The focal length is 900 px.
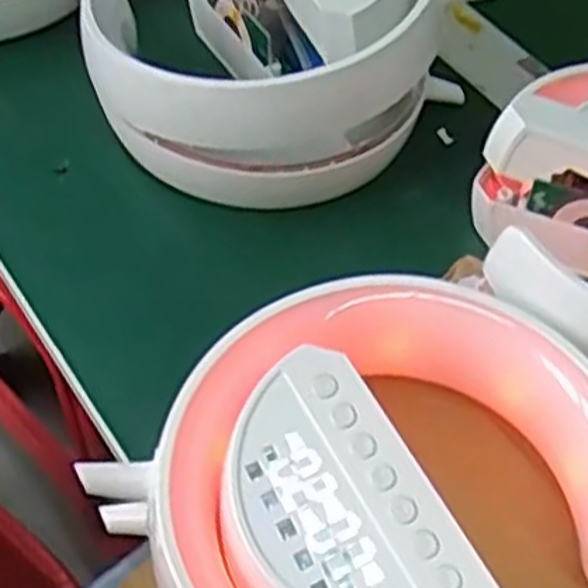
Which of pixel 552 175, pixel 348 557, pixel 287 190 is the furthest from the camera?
pixel 287 190

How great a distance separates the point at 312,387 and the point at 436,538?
60 mm

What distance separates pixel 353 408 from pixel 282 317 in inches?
1.78

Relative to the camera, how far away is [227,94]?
1.151 feet

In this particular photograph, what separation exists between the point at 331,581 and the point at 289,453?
0.041 meters

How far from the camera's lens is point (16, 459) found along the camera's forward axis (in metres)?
1.070

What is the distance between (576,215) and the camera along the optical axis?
0.365 meters

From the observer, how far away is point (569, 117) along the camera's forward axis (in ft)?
1.171

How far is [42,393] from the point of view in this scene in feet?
3.950

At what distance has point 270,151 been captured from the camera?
374 millimetres

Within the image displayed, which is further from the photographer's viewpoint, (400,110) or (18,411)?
(18,411)

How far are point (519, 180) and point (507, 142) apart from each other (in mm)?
18

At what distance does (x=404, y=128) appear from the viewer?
15.84 inches

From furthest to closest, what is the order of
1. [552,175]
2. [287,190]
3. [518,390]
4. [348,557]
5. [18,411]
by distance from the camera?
[18,411] → [287,190] → [552,175] → [518,390] → [348,557]

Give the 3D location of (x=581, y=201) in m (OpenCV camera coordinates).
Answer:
(0.117, -0.037, 0.360)

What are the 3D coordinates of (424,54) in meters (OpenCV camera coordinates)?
(0.055, -0.101, 0.377)

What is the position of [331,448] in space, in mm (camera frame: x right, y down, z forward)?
(11, 47, 271)

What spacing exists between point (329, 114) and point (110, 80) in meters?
0.092

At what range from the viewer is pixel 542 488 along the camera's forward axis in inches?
12.41

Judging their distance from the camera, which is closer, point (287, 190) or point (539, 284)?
point (539, 284)

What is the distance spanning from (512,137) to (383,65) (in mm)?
59

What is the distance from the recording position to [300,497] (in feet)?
0.861

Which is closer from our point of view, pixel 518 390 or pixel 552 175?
pixel 518 390
